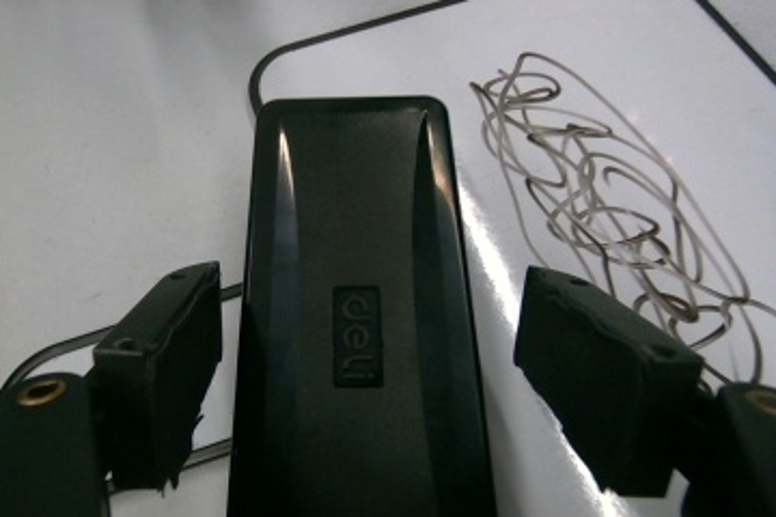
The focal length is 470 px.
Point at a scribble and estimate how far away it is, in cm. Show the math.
Position in the image: (604, 188)
Edge pixels: (503, 72), (703, 347)
Span in pixels = √((703 − 503)² + (347 − 72)²) = 340 px
Actual span ≈ 10.0 cm
Distance from the camera = focal length × actual span ÷ span in pixels = 470 × 10.0 ÷ 340 = 13.8 cm
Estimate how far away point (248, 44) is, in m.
0.173
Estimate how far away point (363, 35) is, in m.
0.168
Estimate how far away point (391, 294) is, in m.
0.099
